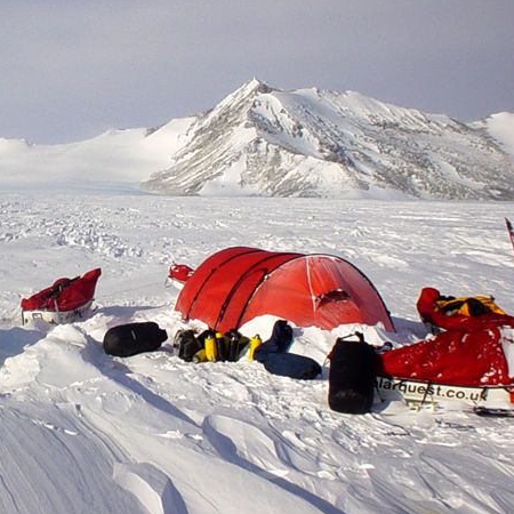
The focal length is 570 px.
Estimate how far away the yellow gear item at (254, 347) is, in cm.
637.1
